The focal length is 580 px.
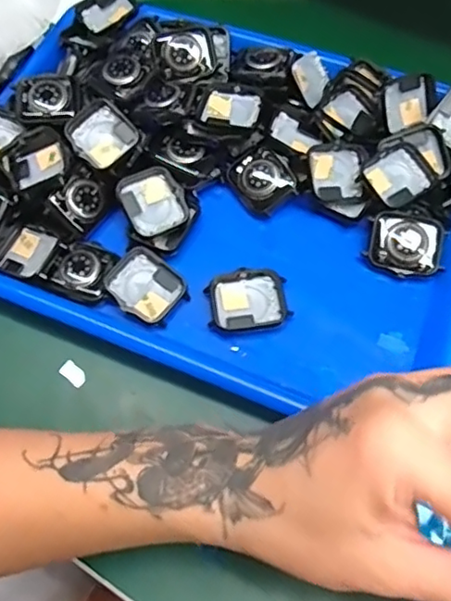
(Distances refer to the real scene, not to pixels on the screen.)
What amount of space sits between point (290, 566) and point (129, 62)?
0.312 m

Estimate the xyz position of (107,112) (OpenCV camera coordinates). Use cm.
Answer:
(-7.6, -12.1, 36.7)

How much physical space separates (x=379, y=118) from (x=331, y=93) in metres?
0.036

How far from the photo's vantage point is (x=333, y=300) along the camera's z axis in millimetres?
360

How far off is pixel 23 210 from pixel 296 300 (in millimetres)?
185

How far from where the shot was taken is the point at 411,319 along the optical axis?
34.8 centimetres

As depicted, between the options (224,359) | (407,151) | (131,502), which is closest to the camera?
(131,502)

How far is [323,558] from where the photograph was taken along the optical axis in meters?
0.216

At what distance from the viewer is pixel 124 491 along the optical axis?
243 mm

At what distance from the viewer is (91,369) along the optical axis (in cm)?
35.4

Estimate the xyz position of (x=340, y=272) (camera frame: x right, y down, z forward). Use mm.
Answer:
(71, -18, 366)

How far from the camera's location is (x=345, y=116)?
391 millimetres

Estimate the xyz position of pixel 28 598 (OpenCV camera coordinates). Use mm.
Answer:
(-283, 424, 866)

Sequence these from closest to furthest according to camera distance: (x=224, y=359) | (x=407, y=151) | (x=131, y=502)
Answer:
(x=131, y=502) → (x=224, y=359) → (x=407, y=151)

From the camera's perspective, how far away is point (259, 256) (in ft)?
1.213

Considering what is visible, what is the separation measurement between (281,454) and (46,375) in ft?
0.574

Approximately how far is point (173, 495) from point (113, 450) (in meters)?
0.037

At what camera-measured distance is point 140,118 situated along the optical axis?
380 mm

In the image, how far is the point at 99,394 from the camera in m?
0.344

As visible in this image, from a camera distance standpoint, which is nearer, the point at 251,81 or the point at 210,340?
the point at 210,340

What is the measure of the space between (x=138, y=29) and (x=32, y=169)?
0.432 ft

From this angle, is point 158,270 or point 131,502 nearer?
point 131,502

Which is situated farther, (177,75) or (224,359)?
(177,75)
